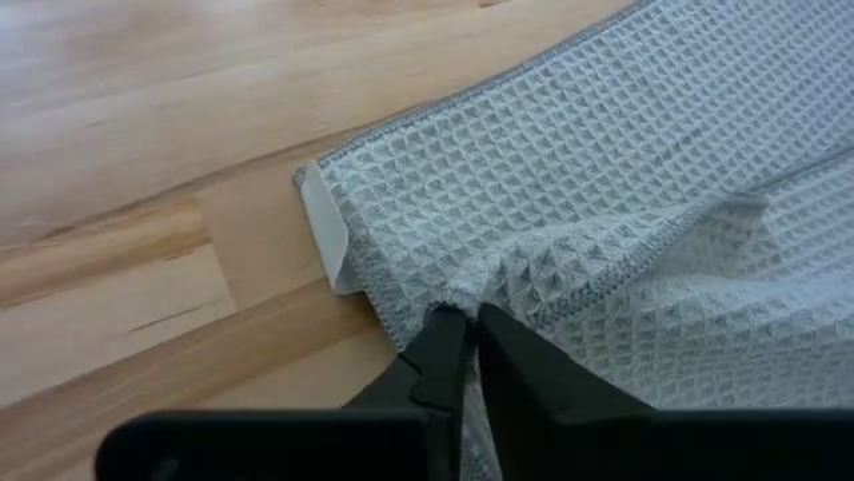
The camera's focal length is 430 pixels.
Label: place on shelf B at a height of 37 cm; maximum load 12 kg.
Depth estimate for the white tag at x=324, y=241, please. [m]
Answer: 0.146
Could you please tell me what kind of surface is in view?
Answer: A light wooden surface
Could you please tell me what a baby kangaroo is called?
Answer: A joey
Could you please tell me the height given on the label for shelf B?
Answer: The label gives a height of 37 cm.
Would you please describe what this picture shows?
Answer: A dark gripper is pinching a pale grey waffle-textured cloth with a small white tag, which lies on a light wooden surface.
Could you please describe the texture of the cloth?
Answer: The cloth has a waffle-like grid of small raised squares.
